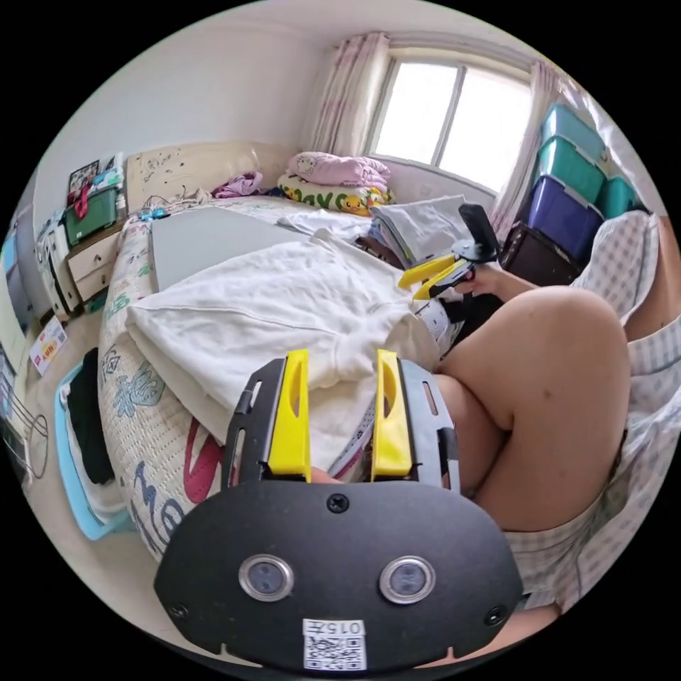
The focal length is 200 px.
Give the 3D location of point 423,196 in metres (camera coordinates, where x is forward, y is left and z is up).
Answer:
(1.464, -0.748, 1.393)

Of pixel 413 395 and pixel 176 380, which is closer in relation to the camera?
pixel 413 395

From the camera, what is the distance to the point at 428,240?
543mm

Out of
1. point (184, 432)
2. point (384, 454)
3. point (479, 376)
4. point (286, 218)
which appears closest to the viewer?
point (384, 454)

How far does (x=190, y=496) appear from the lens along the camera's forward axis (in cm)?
12.2

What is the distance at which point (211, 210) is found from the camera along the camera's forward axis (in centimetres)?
92.8

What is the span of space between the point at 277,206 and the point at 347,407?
1.466 meters

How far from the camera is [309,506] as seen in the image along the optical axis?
4.4 cm

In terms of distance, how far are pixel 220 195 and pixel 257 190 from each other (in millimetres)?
406

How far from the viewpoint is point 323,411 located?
0.691 ft

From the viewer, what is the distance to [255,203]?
1223 millimetres

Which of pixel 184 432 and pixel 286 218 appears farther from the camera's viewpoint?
pixel 286 218

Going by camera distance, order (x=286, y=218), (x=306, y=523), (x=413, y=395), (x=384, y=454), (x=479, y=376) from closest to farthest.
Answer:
1. (x=306, y=523)
2. (x=384, y=454)
3. (x=413, y=395)
4. (x=479, y=376)
5. (x=286, y=218)

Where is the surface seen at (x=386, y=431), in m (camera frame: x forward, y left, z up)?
(0.072, -0.017, -0.033)

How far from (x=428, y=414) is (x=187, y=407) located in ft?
0.758

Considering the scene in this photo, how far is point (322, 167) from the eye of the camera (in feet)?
4.066

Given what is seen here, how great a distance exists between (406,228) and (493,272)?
1.178 feet

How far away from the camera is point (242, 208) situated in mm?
1046

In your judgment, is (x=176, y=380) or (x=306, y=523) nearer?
(x=306, y=523)

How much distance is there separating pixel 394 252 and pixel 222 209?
1.102 meters

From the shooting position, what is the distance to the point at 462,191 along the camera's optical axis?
1230 millimetres

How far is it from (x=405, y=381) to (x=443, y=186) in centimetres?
207.5

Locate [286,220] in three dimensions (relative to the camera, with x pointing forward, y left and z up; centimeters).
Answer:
(69.7, 22.5, 50.3)
